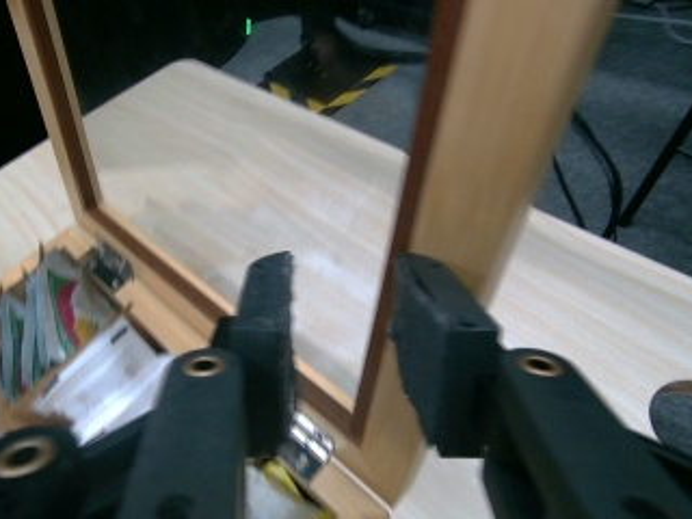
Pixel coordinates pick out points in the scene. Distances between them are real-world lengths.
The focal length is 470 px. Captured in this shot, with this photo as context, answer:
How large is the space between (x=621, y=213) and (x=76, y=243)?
114.1 centimetres

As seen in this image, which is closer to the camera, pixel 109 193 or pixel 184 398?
pixel 184 398

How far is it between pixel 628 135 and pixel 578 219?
333 mm

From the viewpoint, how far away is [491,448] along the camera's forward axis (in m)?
0.08

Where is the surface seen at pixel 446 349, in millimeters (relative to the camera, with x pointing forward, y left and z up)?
(77, -16, -14)

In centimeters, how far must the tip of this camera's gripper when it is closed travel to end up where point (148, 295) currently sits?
14.7

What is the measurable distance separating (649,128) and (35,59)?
144.6 centimetres

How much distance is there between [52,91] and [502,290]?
0.27 m

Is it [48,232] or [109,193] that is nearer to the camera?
[109,193]

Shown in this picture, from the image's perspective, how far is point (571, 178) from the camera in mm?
1212

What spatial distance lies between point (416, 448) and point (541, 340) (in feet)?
0.53

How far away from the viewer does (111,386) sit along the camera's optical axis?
0.704ft

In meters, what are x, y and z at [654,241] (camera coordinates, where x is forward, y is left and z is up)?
(1.078, -0.663, 0.040)

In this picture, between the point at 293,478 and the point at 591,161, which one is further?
the point at 591,161

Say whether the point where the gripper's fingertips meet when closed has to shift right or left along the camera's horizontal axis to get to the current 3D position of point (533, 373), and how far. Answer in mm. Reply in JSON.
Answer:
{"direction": "right", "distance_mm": 29}

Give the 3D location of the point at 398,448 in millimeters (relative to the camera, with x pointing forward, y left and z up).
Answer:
(146, -16, -58)

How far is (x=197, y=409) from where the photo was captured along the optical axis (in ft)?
0.20

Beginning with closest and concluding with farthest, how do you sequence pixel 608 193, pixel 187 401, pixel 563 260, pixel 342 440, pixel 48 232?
pixel 187 401, pixel 342 440, pixel 563 260, pixel 48 232, pixel 608 193

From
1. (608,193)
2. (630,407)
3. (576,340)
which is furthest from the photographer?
(608,193)

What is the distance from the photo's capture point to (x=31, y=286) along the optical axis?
0.739 ft

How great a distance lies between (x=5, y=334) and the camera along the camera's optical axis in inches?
8.26

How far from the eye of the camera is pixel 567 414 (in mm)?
63

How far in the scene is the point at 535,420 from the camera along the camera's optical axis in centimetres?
6.2

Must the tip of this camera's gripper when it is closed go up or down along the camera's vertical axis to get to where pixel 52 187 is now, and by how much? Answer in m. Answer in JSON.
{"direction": "up", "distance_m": 0.074}

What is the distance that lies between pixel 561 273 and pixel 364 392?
0.20 m

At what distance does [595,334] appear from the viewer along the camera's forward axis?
277 millimetres

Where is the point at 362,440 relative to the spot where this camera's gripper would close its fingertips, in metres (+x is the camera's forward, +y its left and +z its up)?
(0.045, -0.007, -0.052)
